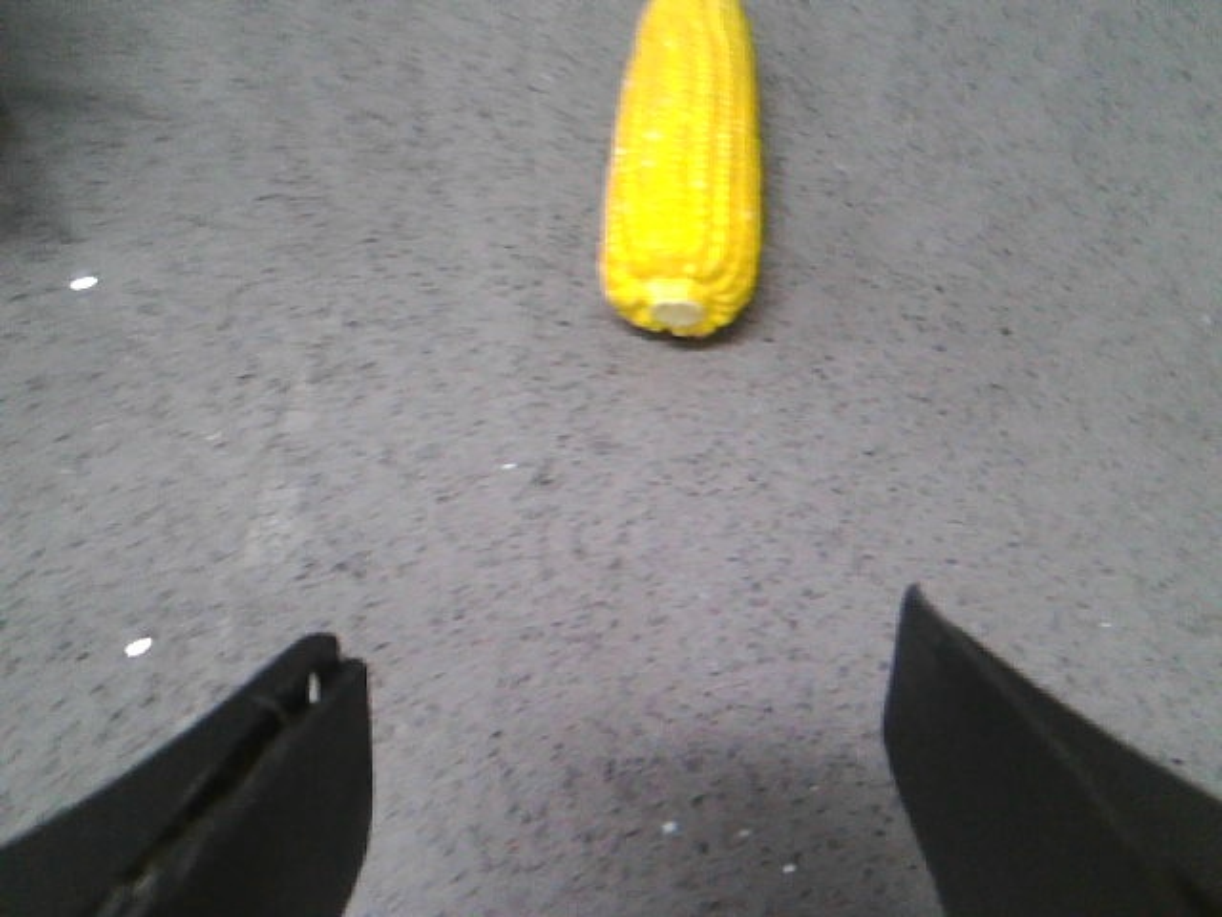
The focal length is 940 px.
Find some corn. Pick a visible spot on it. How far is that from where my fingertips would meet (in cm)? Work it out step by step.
Where the fingertips would meet: at (629, 694), depth ≈ 11.7 cm
Corn: at (680, 214), depth ≈ 29.1 cm
Forward = object depth − fingertip depth = 29.1 − 11.7 = 17.4 cm
Right of the fingertips ≈ 2.0 cm
Down from the fingertips ≈ -10.0 cm
Distance = √(forward² + right² + down²) = √(17.4² + 2.0² + (-10.0)²) = 20.2 cm
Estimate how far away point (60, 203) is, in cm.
33.8
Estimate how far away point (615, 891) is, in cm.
23.4
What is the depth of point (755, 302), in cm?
33.1
